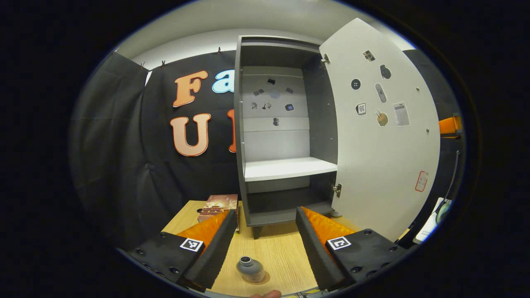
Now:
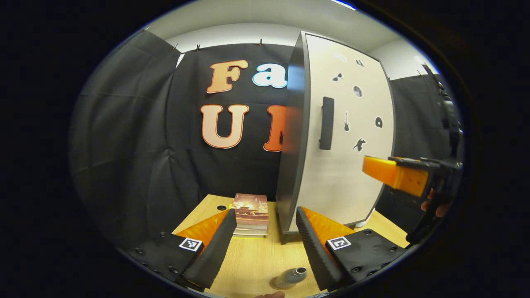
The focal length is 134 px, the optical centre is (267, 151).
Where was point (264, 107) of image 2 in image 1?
[224, 112]
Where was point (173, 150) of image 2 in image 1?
[152, 163]
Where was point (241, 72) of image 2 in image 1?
[202, 83]
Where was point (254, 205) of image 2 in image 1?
[224, 203]
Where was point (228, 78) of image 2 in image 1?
[191, 90]
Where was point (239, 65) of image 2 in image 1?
[199, 76]
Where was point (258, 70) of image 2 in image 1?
[217, 78]
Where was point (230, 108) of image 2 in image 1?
[194, 118]
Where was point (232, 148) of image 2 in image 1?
[201, 155]
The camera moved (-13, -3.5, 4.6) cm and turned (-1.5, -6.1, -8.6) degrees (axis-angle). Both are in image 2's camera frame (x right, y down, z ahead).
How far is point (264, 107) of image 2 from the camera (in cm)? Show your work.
In image 1: (224, 112)
Lens distortion: too large to triangulate
Depth ≈ 78.2 cm
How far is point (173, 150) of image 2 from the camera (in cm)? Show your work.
In image 1: (152, 163)
Lens distortion: too large to triangulate
Depth ≈ 75.5 cm
